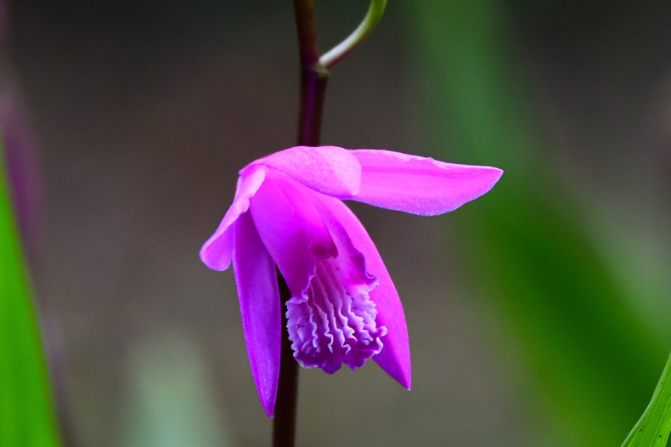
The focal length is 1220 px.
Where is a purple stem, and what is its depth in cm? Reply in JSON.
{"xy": [302, 137], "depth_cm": 15.8}
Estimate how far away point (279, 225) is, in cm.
15.7
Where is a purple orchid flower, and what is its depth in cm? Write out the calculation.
Location: (327, 253)
Edge pixels: (251, 368), (397, 154)
Size in pixels = √((397 − 251)² + (368 − 154)²) = 259 px
Physical size ≈ 3.4 cm
Depth = focal length × physical size ÷ size in pixels = 1220 × 3.4 ÷ 259 = 16.0 cm
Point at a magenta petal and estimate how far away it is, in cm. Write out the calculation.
Location: (258, 308)
Edge pixels: (246, 212), (271, 416)
Size in pixels = √((271 − 246)² + (416 − 212)²) = 206 px
Physical size ≈ 2.7 cm
Depth = focal length × physical size ÷ size in pixels = 1220 × 2.7 ÷ 206 = 16.0 cm
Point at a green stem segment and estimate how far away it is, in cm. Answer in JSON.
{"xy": [359, 31], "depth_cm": 15.3}
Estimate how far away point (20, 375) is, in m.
0.194
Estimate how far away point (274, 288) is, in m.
0.161
